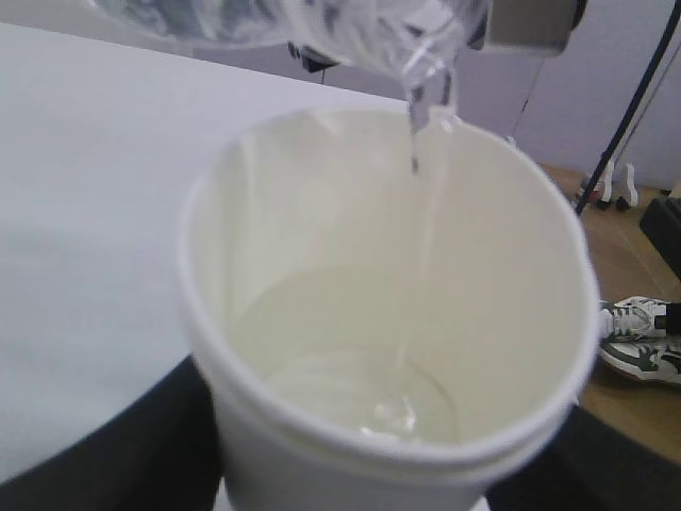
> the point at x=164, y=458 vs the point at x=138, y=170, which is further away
the point at x=138, y=170
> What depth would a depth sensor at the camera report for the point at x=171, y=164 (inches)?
13.8 inches
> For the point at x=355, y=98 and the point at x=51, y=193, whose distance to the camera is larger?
the point at x=355, y=98
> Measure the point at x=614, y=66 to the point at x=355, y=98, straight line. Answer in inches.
71.0 inches
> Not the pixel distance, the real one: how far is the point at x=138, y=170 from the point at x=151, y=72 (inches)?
6.5 inches
